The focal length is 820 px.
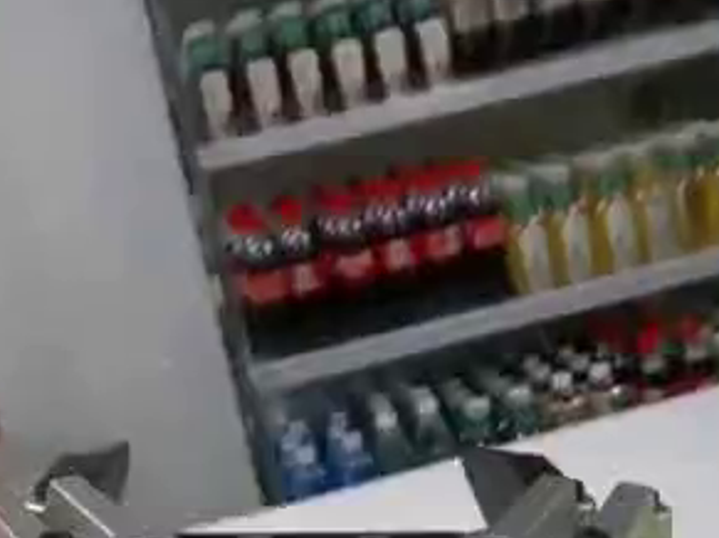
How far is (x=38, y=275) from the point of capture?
1.75 meters

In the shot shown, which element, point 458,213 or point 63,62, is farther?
point 63,62

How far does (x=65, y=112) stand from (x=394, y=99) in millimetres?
814

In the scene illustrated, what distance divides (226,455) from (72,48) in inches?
38.52

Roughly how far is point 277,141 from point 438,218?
0.29 metres

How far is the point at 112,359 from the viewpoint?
1.79 meters

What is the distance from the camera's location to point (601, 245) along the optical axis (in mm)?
1393

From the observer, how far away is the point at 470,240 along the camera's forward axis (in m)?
1.34

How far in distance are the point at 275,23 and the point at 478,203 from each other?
43.6 centimetres

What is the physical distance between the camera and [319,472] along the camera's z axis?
4.313 ft

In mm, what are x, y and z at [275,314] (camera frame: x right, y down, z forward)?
(-139, 74, 1319)

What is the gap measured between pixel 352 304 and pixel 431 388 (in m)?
0.26

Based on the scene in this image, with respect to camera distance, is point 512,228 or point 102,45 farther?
point 102,45

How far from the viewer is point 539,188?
1.38m

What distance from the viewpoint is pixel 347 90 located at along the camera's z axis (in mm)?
1310

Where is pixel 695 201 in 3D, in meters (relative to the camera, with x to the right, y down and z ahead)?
(0.546, -0.112, 1.425)

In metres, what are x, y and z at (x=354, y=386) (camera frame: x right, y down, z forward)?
(-0.014, 0.216, 1.522)

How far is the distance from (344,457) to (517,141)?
2.492 ft

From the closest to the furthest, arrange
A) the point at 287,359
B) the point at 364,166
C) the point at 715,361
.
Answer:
the point at 287,359 → the point at 715,361 → the point at 364,166

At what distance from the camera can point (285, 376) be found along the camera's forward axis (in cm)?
129.0

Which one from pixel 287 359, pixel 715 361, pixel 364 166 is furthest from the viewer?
pixel 364 166

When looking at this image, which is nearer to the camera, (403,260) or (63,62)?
(403,260)

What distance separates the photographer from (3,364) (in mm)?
1758
